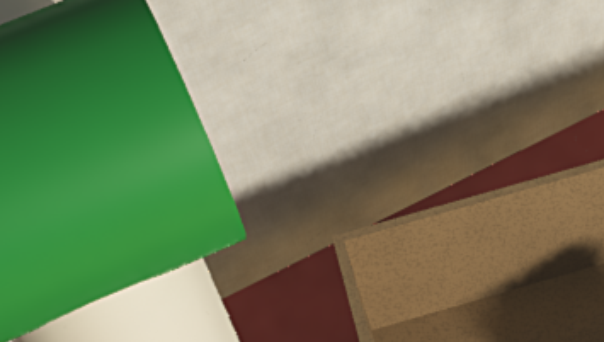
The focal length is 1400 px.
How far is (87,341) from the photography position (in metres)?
0.466

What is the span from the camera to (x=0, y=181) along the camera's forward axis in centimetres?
41.5

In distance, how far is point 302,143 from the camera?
1.212 metres

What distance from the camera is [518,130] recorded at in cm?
131.7
